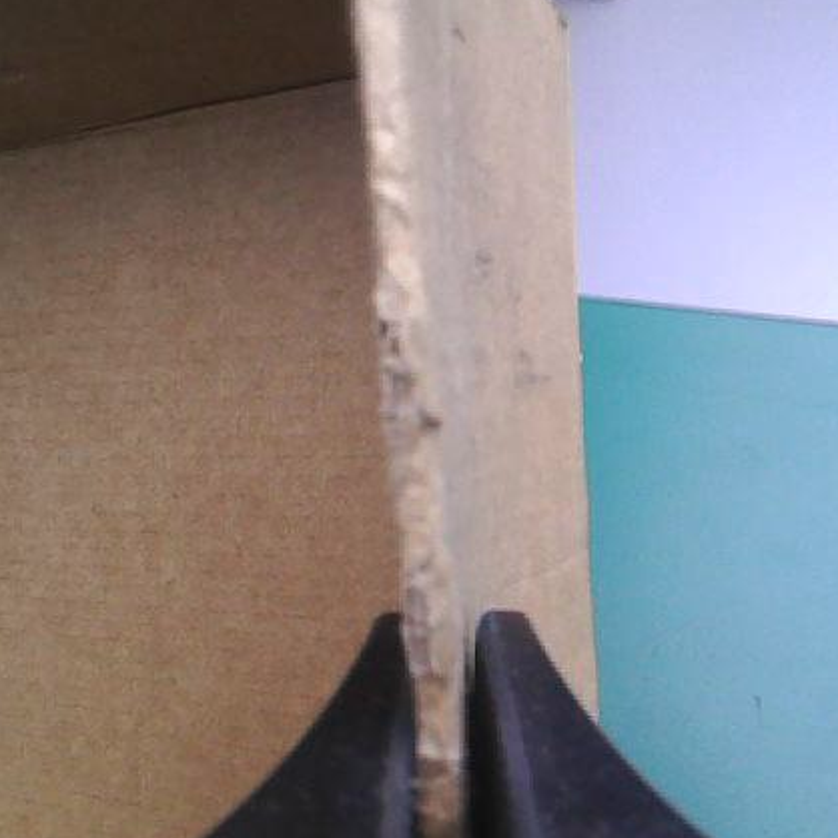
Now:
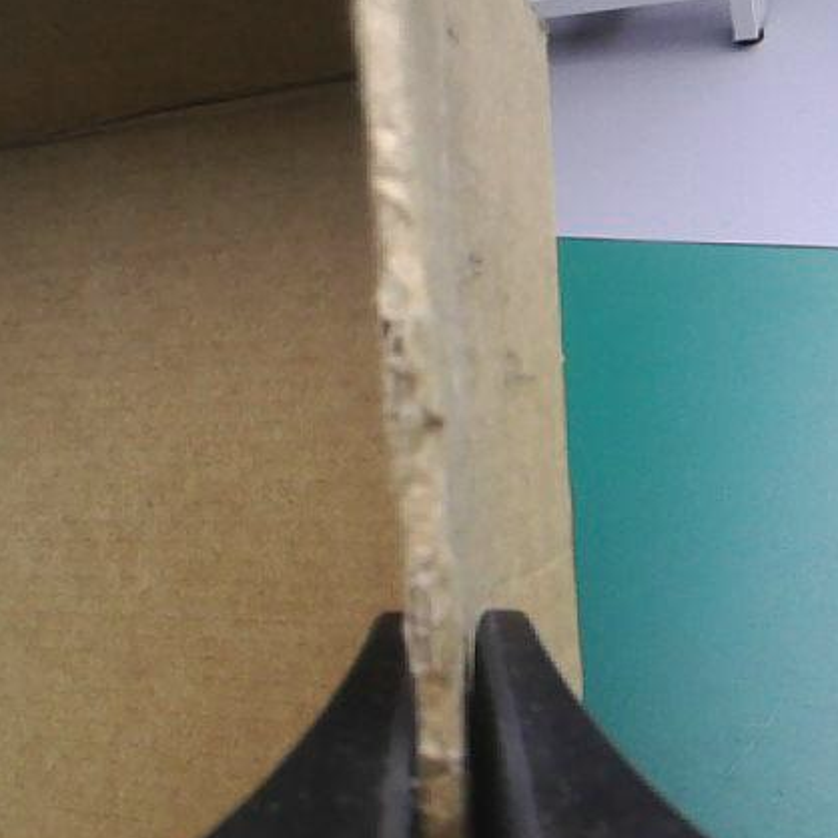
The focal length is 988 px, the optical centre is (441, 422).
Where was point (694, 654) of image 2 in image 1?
hidden
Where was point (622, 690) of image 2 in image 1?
hidden
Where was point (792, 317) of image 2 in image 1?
[630, 391]
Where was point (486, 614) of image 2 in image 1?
moved
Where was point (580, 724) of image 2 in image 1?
on the gripper
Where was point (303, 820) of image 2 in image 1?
on the gripper
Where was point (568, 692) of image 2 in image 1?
on the gripper
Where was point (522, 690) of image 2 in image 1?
on the gripper
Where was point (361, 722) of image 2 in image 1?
on the gripper
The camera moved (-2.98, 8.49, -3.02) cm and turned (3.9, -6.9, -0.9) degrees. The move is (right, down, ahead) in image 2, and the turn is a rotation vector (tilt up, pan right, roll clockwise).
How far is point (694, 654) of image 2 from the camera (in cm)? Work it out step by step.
Same point in image 1: hidden, so can't triangulate
Depth ≈ 48.7 cm
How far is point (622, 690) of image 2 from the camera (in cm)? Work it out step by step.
Same point in image 1: hidden, so can't triangulate
Depth ≈ 49.0 cm
